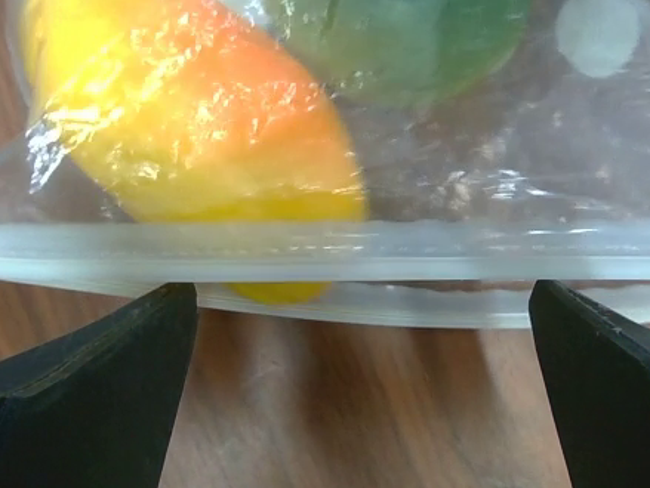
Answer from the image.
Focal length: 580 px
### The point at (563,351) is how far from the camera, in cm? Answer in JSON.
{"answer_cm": 12.2}

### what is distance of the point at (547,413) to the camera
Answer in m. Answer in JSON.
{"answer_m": 0.187}

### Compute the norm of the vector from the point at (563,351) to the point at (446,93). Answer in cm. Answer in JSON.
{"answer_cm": 8.9}

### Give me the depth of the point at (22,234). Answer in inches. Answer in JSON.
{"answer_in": 5.8}

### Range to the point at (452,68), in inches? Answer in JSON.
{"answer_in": 6.9}

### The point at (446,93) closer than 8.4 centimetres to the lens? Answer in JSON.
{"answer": false}

